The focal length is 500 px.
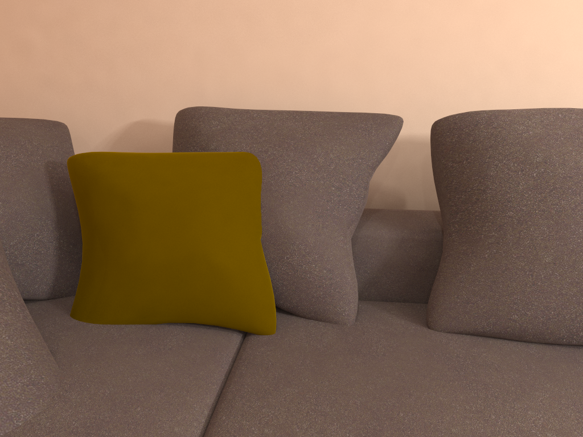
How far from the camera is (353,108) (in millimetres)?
1847

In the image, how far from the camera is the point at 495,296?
1245 millimetres

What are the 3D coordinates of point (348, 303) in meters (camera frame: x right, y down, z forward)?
(0.15, 0.23, 1.36)

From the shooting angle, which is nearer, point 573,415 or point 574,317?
point 573,415

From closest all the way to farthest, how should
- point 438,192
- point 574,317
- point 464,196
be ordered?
1. point 574,317
2. point 464,196
3. point 438,192

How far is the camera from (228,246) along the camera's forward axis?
1.31 meters

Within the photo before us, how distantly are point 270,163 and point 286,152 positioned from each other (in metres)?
0.05

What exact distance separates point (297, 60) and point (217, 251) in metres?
0.87

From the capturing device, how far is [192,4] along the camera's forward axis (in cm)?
181

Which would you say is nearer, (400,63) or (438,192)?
(438,192)

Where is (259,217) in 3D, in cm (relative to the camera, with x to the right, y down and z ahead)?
(-9, 0, 139)

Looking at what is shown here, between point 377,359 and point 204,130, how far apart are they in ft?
2.83

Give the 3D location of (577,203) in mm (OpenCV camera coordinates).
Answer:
(676, -34, 1196)

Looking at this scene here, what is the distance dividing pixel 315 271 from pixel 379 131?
0.47m

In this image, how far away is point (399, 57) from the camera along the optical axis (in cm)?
178

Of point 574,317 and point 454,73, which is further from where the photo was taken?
point 454,73

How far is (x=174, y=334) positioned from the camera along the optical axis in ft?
4.19

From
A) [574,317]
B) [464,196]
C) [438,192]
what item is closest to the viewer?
[574,317]

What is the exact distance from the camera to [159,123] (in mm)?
1948

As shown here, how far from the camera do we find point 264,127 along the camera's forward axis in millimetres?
1528

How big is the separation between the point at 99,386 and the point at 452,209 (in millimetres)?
972

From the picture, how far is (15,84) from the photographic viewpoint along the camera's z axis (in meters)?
1.97

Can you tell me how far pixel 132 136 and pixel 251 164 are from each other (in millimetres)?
766
